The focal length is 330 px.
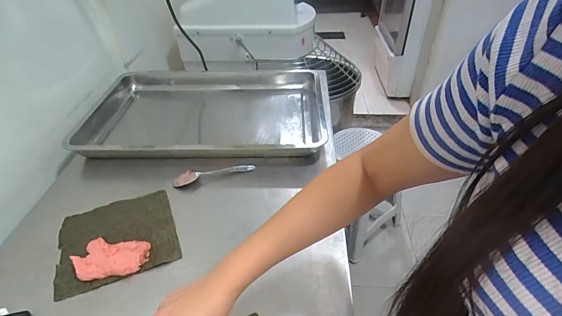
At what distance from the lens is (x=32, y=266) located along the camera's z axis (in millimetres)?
539

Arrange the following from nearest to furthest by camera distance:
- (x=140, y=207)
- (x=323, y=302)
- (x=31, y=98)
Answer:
(x=323, y=302) → (x=140, y=207) → (x=31, y=98)

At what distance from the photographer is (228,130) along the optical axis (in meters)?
0.99

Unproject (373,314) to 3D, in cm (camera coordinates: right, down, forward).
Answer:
(35.4, 60.0, 123.3)

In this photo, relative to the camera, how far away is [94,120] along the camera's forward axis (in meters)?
1.00

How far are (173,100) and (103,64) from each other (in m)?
0.21

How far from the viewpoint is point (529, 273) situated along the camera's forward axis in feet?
0.54

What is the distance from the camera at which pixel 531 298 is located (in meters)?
0.16

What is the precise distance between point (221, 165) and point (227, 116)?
0.29 m

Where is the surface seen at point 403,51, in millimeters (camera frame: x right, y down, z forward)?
(712, -612, 1967)

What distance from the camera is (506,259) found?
17.4cm

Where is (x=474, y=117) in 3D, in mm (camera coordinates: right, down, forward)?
(140, -29, 244)

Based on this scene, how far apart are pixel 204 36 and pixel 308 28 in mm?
381

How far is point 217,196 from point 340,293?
30.2cm

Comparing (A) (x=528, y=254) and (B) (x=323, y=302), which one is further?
(B) (x=323, y=302)

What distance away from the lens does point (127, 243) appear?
0.53m

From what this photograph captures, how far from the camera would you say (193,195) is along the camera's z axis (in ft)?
2.15

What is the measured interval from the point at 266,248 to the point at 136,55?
4.282 ft

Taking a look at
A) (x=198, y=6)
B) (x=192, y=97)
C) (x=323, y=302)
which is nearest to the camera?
(x=323, y=302)

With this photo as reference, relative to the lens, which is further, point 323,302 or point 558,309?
point 323,302

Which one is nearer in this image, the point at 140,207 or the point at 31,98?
the point at 140,207

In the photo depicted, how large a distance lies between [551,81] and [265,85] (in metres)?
0.85

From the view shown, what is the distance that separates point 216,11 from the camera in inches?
47.41
